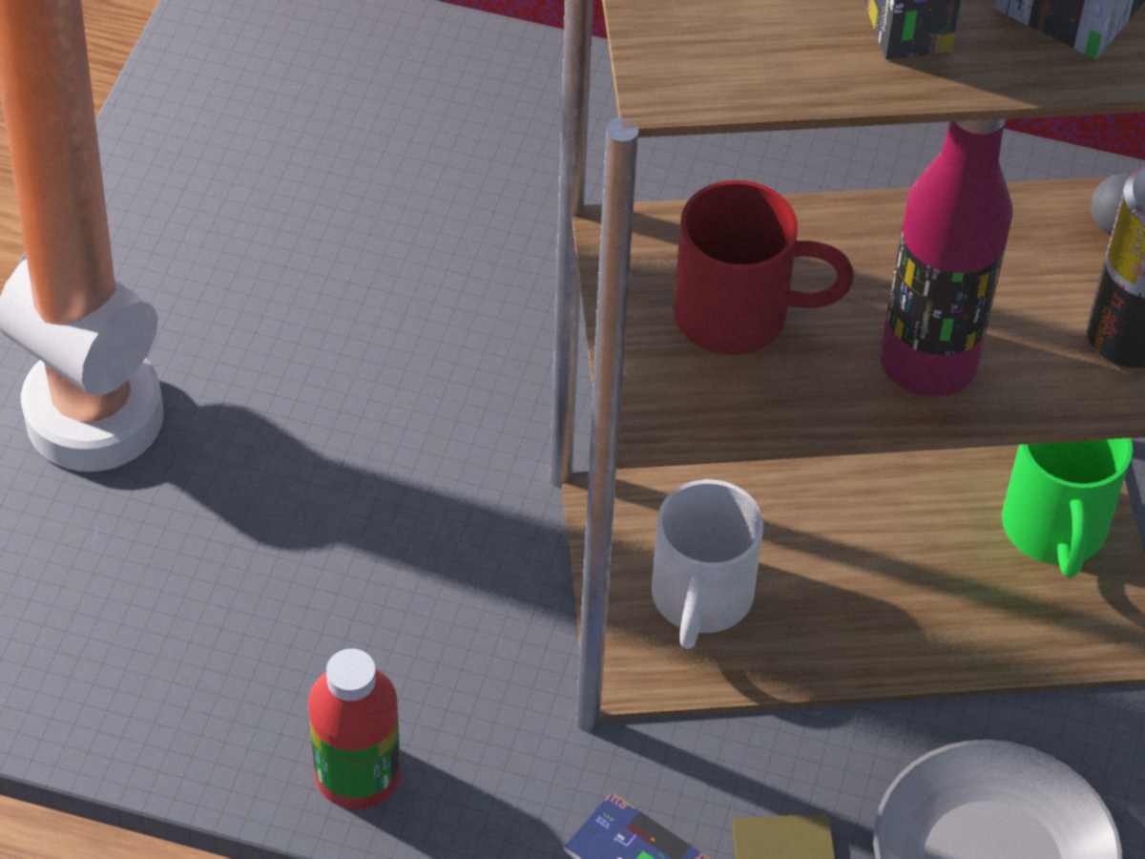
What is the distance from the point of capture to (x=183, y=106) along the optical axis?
2.220 meters

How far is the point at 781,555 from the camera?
197.0cm

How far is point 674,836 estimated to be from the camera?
1.842 meters

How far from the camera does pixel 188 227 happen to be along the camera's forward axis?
2.145 m

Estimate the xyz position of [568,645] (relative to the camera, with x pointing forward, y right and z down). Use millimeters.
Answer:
(1929, -3, 147)

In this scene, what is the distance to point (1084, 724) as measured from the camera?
1.902 m

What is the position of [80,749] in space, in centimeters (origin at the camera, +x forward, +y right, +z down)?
(187.1, -32.5, 21.2)

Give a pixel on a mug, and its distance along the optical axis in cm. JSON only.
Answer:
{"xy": [747, 292], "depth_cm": 166.4}

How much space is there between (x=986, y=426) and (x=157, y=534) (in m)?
0.615

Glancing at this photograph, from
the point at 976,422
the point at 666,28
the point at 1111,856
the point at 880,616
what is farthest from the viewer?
the point at 880,616

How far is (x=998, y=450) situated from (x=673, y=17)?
2.126 feet

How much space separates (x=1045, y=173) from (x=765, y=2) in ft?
2.498

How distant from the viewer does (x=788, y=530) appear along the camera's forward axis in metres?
1.983

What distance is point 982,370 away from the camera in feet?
5.604

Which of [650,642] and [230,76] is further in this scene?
[230,76]

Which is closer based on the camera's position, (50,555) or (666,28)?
(666,28)

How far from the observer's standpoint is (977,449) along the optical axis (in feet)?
6.660

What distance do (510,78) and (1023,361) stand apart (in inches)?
26.25
